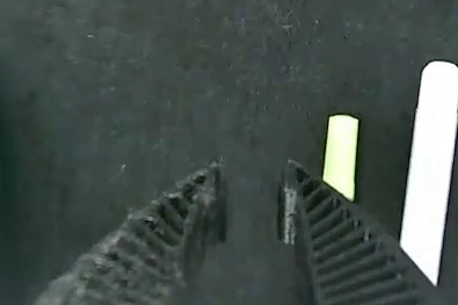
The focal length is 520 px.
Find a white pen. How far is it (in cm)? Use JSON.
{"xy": [431, 157], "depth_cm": 17.1}
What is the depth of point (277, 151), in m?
0.18
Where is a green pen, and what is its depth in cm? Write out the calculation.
Pixel: (341, 152)
Opposite edges: (323, 156), (356, 158)
Apparent size = √((356 − 323)² + (158 − 156)²) = 33 px
True size ≈ 1.1 cm
Depth = focal length × true size / apparent size = 520 × 1.1 / 33 = 17.3 cm
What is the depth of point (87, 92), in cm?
17.6
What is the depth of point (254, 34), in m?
0.18
